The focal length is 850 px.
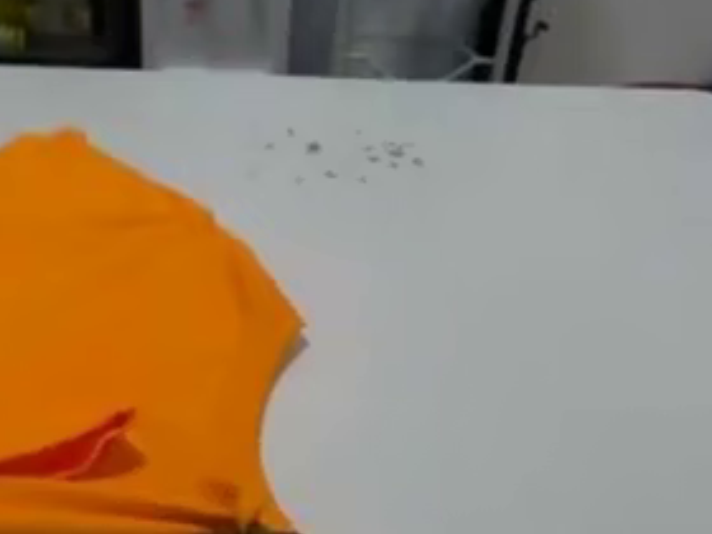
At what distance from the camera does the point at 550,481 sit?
1.077 feet

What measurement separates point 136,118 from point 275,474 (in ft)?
1.199

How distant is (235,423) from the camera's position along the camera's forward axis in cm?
31.8

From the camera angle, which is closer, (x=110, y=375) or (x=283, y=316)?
(x=110, y=375)

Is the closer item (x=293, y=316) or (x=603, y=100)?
(x=293, y=316)

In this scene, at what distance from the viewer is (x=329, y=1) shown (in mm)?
1865

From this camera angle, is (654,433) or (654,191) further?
(654,191)

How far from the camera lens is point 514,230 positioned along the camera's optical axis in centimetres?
50.4

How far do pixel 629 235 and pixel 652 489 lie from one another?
0.212 meters

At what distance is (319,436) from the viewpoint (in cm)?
33.1

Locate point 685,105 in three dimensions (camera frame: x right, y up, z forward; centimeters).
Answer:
(24.4, 11.9, 70.8)

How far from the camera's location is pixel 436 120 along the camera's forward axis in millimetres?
639

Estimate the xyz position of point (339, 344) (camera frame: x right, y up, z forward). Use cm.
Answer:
(-0.9, -3.6, 38.8)

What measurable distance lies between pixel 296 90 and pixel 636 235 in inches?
11.25

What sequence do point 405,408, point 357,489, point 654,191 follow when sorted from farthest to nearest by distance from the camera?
point 654,191
point 405,408
point 357,489

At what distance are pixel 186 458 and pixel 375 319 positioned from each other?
142 millimetres

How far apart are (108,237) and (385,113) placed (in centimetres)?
28.2

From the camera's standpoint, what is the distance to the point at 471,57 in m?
1.954

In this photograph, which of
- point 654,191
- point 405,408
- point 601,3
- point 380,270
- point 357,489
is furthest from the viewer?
point 601,3

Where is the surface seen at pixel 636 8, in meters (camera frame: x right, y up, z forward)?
(0.616, 0.575, 2.112)

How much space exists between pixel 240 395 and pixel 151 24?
1.458 m

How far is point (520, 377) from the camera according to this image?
1.256 feet

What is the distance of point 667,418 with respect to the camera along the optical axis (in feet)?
1.217
